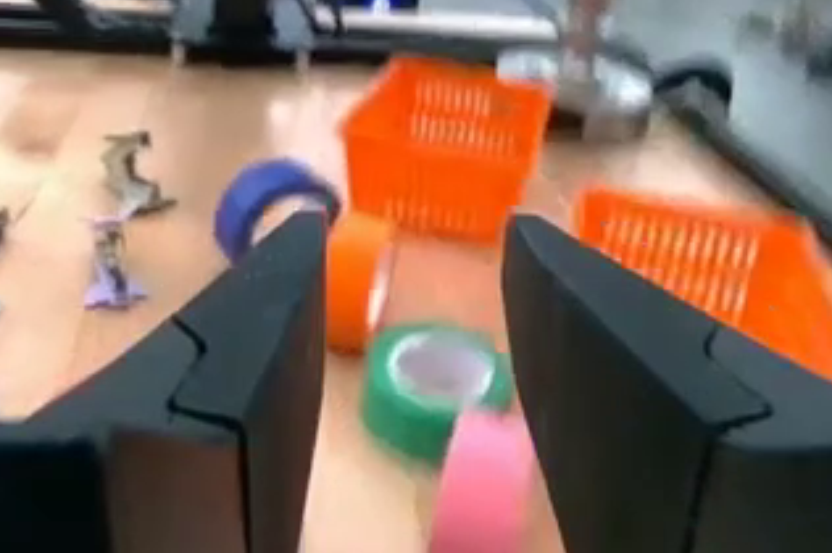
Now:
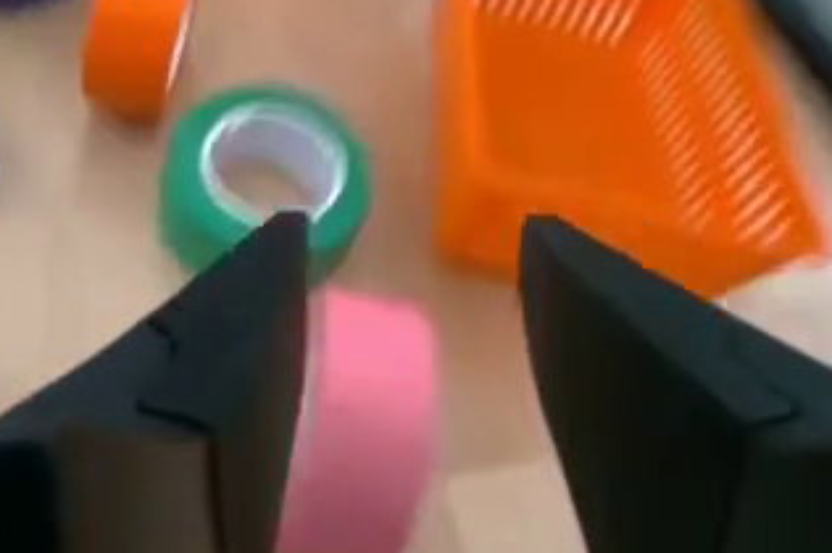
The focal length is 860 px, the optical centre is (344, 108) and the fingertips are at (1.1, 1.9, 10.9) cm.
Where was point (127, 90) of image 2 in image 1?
[343, 329]
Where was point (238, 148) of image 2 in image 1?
[418, 361]
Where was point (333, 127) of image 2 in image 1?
[485, 346]
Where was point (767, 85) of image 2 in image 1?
out of view
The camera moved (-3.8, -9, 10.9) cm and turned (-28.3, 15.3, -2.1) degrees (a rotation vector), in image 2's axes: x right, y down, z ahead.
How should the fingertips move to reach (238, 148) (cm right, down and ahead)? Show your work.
Match in image 1: (418, 361)
Lens distortion: small
With the camera's turn undone = (418, 361) rotated by (28.3, -15.3, 2.1) degrees = (181, -77)
Shift in y = -77 - 148 = -225 px
Pixels from centre = -77 - 108 = -185 px
Depth = (focal length × move down - pixels from centre × move ahead) / shift = (860 × (-9) - (-185) × 10.9) / (-225) = (-7740 - (-2016.5)) / (-225) = -5723.5 / (-225) = 25.4 cm
Right of the camera = (x - centre x) × depth / focal length = (238 - 344) × 25.4 / 860 = -3.1 cm
Down from the camera = (y - centre y) × depth / focal length = (148 - 108) × 25.4 / 860 = 1.2 cm
Offset = (right, down, depth) - fingertips = (-3.1, 1.2, 25.4) - (1.1, 1.9, 10.9) = (-4.2, -0.7, 14.5) cm
Would closing now pinch that exact spot? no
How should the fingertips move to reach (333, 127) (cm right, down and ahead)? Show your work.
Match in image 1: (485, 346)
Lens distortion: small
With the camera's turn undone = (485, 346) rotated by (28.3, -15.3, 2.1) degrees = (248, -90)
Shift in y = -90 - 127 = -217 px
Pixels from centre = -90 - 108 = -198 px
Depth = (focal length × move down - pixels from centre × move ahead) / shift = (860 × (-9) - (-198) × 10.9) / (-217) = (-7740 - (-2158.2)) / (-217) = -5581.8 / (-217) = 25.7 cm
Right of the camera = (x - centre x) × depth / focal length = (333 - 344) × 25.7 / 860 = -0.3 cm
Down from the camera = (y - centre y) × depth / focal length = (127 - 108) × 25.7 / 860 = 0.6 cm
Offset = (right, down, depth) - fingertips = (-0.3, 0.6, 25.7) - (1.1, 1.9, 10.9) = (-1.4, -1.3, 14.8) cm
Would closing now pinch that exact spot? no
